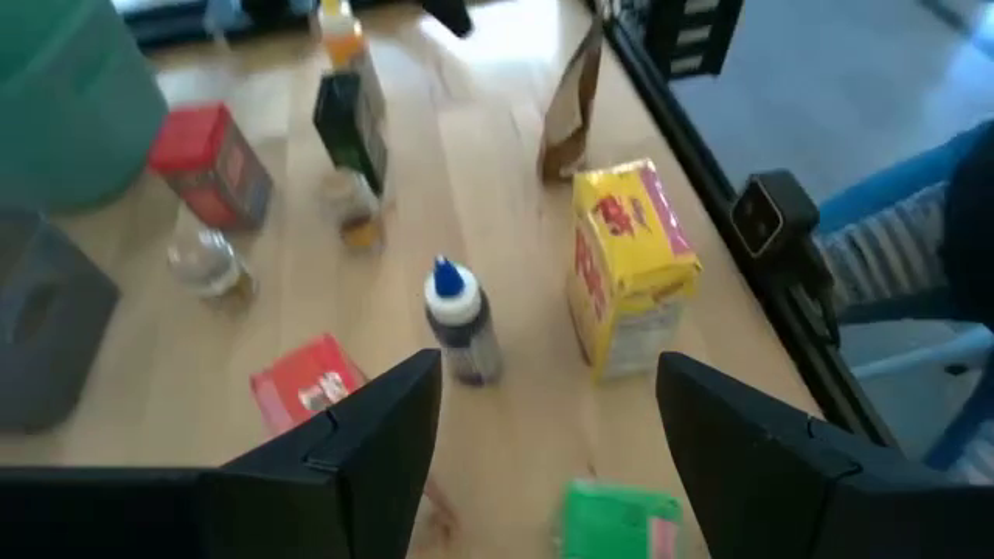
How should I move, left or right, to get my gripper in line with the yellow box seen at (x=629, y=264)?

right

From the tips of the fingers, how far forward along the approach axis is the yellow box? Measure in cm. Digits only.

11.4

how far ahead along the gripper direction is the blue-capped bottle
Measure in cm. Digits only.

13.7

Do you need to move left to be aligned with the blue-capped bottle?

yes

